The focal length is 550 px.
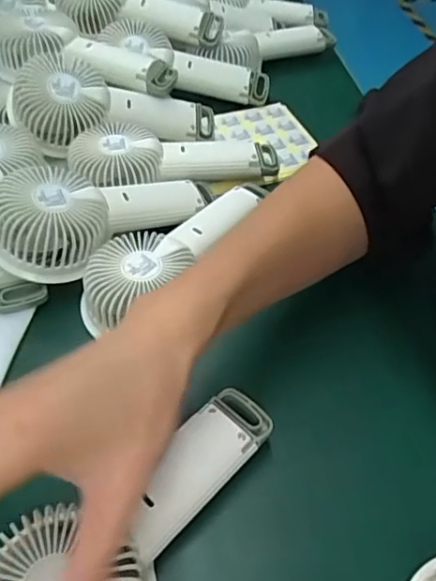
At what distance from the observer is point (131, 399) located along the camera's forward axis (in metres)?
0.242

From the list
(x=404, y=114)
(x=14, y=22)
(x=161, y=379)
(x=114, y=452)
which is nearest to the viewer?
(x=114, y=452)

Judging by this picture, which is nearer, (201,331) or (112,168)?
(201,331)

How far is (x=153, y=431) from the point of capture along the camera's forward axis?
24.0 cm

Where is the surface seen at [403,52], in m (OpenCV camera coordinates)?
(0.891, -1.143, 2.625)

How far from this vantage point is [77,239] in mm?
390

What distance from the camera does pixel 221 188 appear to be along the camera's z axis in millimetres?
490

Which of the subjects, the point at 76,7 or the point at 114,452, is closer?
the point at 114,452

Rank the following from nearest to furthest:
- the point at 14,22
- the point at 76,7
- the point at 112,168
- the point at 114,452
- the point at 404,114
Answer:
1. the point at 114,452
2. the point at 404,114
3. the point at 112,168
4. the point at 14,22
5. the point at 76,7

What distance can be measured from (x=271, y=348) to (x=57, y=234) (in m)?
0.175

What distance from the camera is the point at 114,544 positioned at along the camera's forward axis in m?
0.223

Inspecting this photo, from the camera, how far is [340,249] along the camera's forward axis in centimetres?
35.1

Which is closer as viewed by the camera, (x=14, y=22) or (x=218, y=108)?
(x=14, y=22)

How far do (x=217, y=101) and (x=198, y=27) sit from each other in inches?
3.12

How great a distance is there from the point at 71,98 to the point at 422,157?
306mm

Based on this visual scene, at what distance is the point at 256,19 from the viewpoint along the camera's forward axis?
641 mm

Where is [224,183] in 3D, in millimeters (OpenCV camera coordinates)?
(6, -96, 489)

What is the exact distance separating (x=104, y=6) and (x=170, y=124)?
17.2cm

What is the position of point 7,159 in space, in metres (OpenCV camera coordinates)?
(-0.174, -0.108, 0.455)

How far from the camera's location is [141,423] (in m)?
0.239

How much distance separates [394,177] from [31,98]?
1.043 ft

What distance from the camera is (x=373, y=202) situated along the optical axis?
32.9 centimetres

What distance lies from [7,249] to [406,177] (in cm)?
26.5
